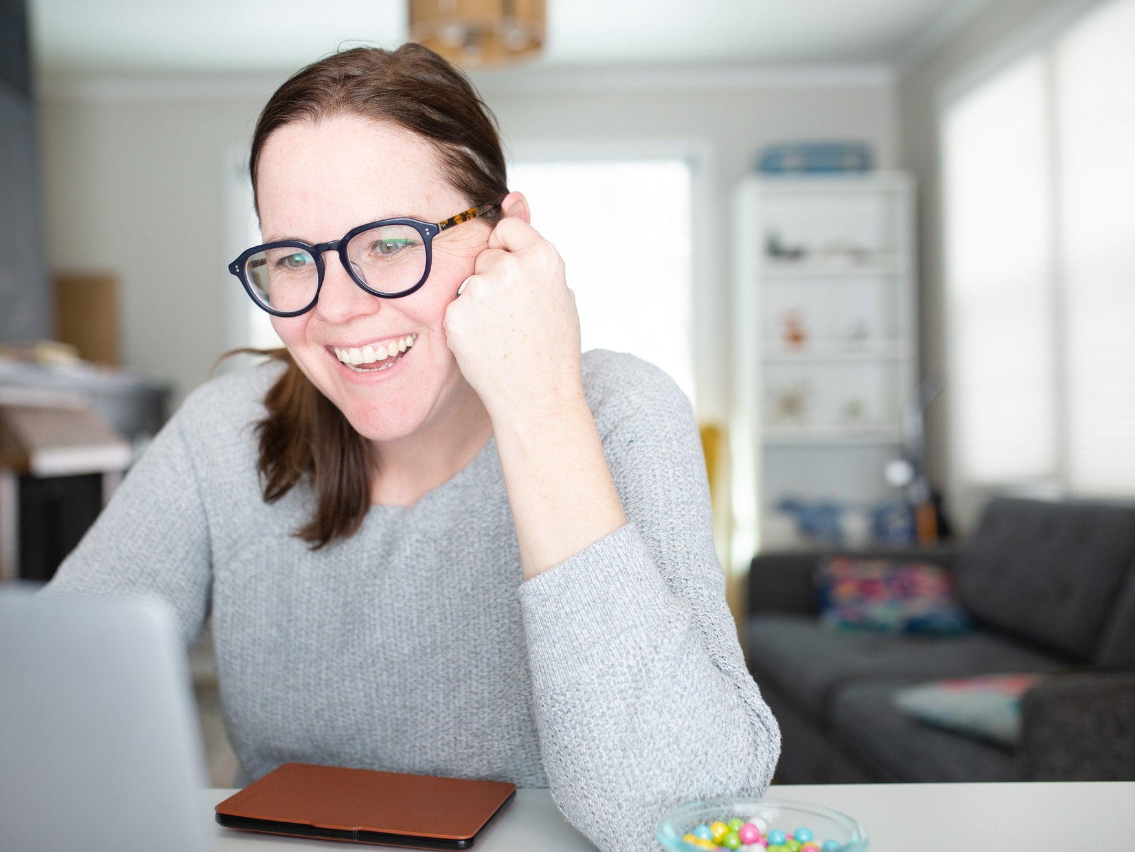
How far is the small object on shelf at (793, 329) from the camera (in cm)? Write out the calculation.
Opposite edges: (795, 310), (795, 349)
True size ≈ 18.4 cm
Size in the image = 349 - 310 = 39 px
Focal length ≈ 1020 px
Depth = focal length * true size / size in the image = 1020 * 18.4 / 39 = 481.2 cm
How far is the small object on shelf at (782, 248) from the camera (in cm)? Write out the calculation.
Opposite edges: (766, 235), (804, 256)
True size ≈ 20.2 cm
Size in the image = sqrt((804 - 766)^2 + (256 - 235)^2) = 43 px
Depth = focal length * true size / size in the image = 1020 * 20.2 / 43 = 479.2 cm
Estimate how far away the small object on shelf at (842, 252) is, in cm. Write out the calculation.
Opposite edges: (809, 252), (875, 255)
True size ≈ 30.5 cm
Size in the image = sqrt((875 - 809)^2 + (255 - 252)^2) = 66 px
Depth = focal length * true size / size in the image = 1020 * 30.5 / 66 = 471.4 cm
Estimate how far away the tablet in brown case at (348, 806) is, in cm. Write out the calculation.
Opposite edges: (234, 794), (491, 817)
True size ≈ 18.9 cm
Size in the image = sqrt((491 - 234)^2 + (817 - 794)^2) = 258 px
Depth = focal length * true size / size in the image = 1020 * 18.9 / 258 = 74.7 cm
